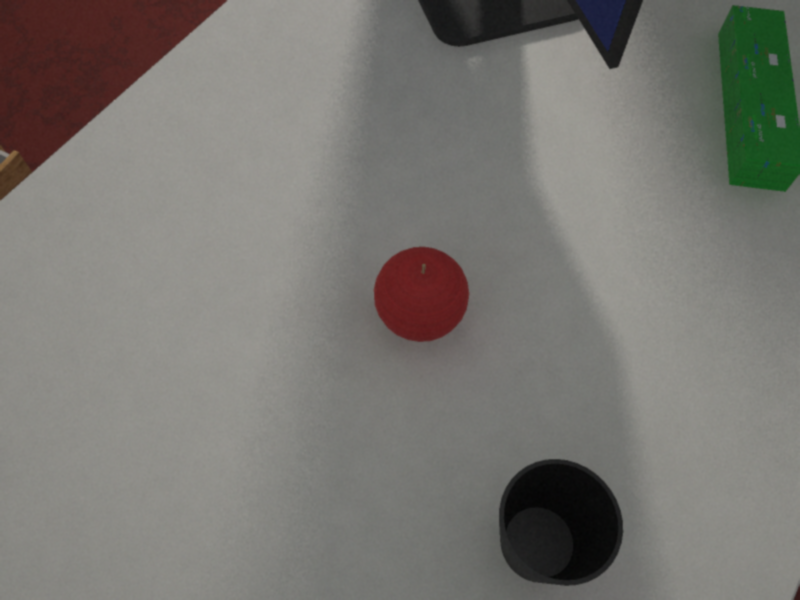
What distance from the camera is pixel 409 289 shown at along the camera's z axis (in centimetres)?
55.2

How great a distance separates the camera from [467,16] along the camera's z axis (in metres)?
0.762

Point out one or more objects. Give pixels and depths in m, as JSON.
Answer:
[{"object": "cup", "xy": [559, 523], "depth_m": 0.536}]

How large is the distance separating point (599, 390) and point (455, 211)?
19.8 centimetres

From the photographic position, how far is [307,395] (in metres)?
0.582

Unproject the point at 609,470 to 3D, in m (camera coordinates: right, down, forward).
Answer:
(0.155, 0.126, 0.559)

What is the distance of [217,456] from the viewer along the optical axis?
558 mm

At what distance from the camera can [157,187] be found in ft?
2.198

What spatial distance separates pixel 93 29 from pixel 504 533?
1.759 m

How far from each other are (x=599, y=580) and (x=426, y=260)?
0.839ft

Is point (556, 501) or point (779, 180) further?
point (779, 180)

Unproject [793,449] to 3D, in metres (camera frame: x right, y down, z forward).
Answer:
(0.296, 0.113, 0.569)

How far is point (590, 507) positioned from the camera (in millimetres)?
498

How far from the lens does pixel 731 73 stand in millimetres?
714

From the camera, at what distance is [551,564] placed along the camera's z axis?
1.716 feet

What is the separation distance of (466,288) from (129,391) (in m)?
0.270

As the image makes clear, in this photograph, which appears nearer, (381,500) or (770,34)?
(381,500)

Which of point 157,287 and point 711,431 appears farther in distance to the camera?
point 157,287
